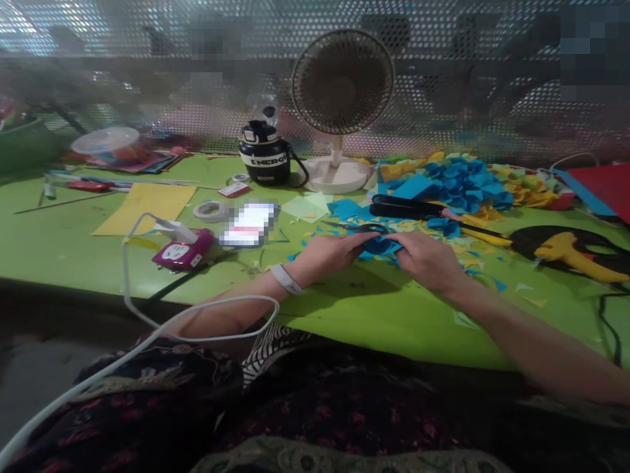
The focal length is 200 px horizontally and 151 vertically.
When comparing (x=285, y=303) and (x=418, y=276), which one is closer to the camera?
(x=418, y=276)

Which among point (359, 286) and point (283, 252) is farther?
point (283, 252)

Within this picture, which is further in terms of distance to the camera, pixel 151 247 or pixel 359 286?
pixel 359 286

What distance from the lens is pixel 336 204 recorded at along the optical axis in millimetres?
483

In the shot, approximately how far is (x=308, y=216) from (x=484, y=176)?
412 millimetres

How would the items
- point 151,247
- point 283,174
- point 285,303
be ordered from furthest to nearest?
point 283,174 > point 285,303 > point 151,247

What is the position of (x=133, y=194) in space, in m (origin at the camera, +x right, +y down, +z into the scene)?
(-0.445, -0.137, 0.508)

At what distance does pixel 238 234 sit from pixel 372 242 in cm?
26.3

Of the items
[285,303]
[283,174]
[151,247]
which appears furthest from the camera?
[283,174]

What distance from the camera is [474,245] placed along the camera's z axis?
0.390m

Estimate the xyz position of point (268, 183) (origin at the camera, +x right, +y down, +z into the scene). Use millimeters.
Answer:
(-120, -181, 529)

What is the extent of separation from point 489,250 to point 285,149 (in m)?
0.506

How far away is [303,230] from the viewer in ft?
1.388

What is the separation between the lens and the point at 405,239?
0.264 meters

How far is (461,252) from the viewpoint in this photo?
374mm

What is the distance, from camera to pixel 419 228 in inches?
16.76

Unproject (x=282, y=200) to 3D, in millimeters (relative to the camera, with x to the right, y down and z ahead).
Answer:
(-79, -114, 496)

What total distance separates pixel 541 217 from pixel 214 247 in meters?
0.689

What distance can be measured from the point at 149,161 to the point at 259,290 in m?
0.696

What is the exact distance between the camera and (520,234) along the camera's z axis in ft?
1.320

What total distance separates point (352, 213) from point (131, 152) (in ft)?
2.196

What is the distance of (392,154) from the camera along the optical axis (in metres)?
0.599

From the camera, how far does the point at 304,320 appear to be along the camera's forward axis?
0.289 m
